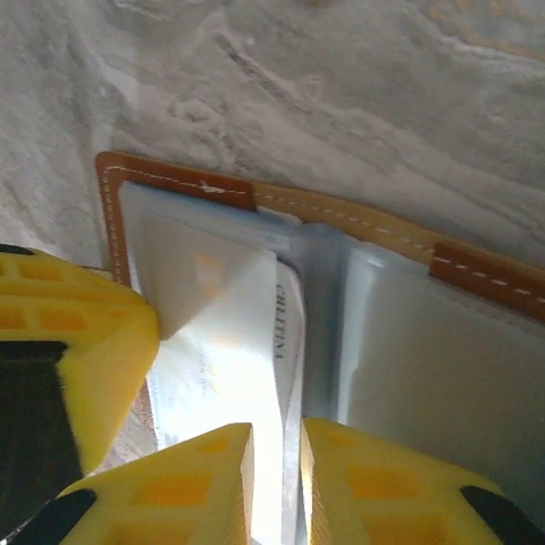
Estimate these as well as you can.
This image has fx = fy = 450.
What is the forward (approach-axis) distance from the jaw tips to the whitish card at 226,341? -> 0.9 in
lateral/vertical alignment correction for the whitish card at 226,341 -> Left 0.5 in, up 0.4 in
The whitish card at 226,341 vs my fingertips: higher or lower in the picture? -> Higher
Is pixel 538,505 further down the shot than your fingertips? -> Yes
